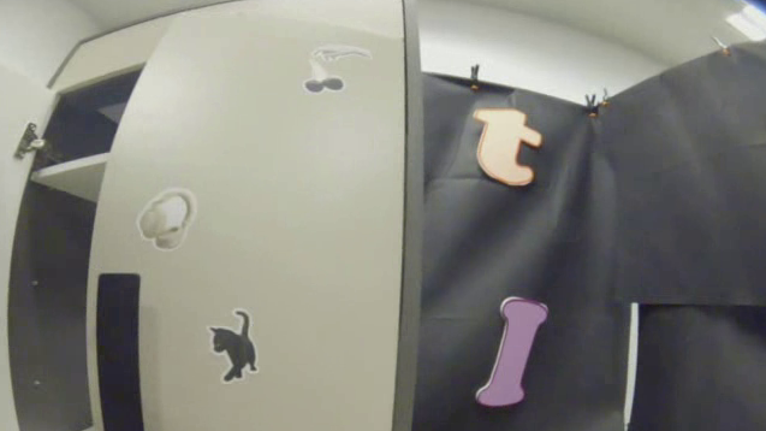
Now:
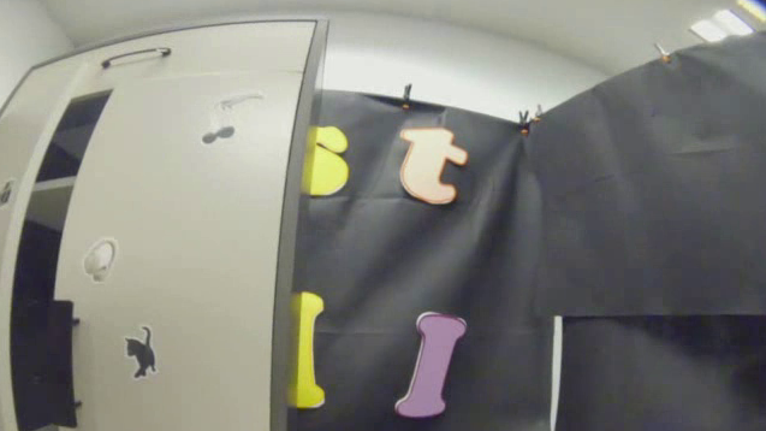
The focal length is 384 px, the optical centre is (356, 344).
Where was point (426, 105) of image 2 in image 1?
[494, 86]
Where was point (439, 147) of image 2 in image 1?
[513, 128]
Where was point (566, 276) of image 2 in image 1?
[647, 263]
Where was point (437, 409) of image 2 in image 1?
[516, 399]
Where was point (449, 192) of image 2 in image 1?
[526, 173]
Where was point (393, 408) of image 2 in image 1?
[474, 397]
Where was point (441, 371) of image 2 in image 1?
[522, 358]
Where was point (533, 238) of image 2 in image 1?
[610, 224]
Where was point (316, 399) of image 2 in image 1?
hidden
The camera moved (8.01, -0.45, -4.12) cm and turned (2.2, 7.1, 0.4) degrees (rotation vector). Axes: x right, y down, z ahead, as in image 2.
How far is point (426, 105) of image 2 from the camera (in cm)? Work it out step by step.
Match in image 1: (494, 86)
Lens distortion: too large to triangulate
Estimated depth: about 95.2 cm
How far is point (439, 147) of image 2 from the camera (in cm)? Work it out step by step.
Match in image 1: (513, 128)
Lens distortion: too large to triangulate
Estimated depth: about 95.8 cm
